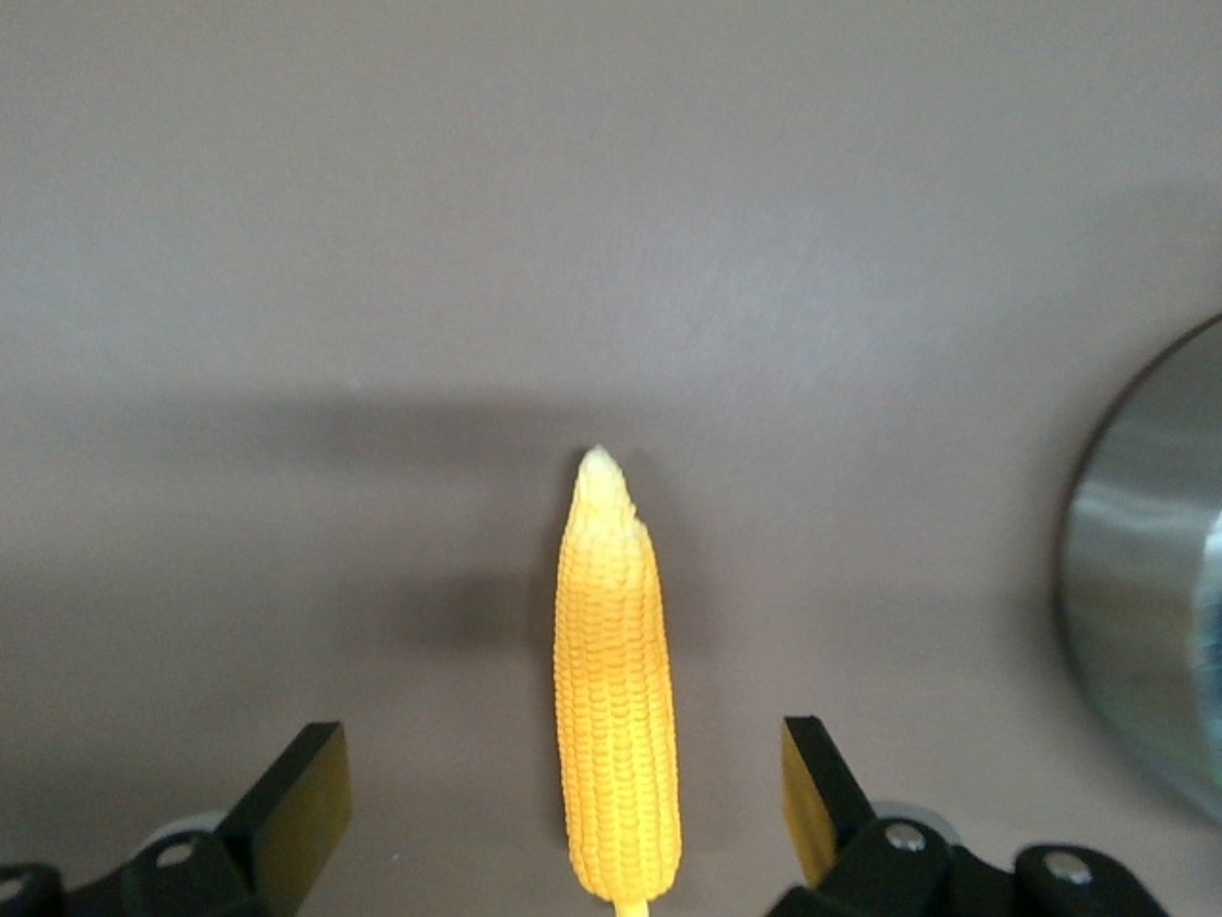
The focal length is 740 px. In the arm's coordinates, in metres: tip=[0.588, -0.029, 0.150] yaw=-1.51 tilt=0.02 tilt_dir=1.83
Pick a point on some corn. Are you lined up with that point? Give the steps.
Corn: pixel (613, 663)
Where the gripper would land: (588, 594)
Error right in the image ≈ 0.008 m
Error up in the image ≈ -0.026 m
Image right, in the arm's axes = (cos(yaw), sin(yaw)) = (cos(-1.51), sin(-1.51)) = (0.061, -0.998)
Image up, in the arm's axes = (-sin(yaw), cos(yaw)) = (0.998, 0.061)
Move = error right × image right + error up × image up = 0.008 × (0.061, -0.998) + (-0.026) × (0.998, 0.061) = (-0.025, -0.010) m
Goal = tip + move = (0.588, -0.029) + (-0.025, -0.010) = (0.563, -0.039) m
Length of the move = √((-0.025)² + (-0.010)²) = 0.027 m
Lined up (within 0.02 m)? 0.027 ≥ 0.02, so no
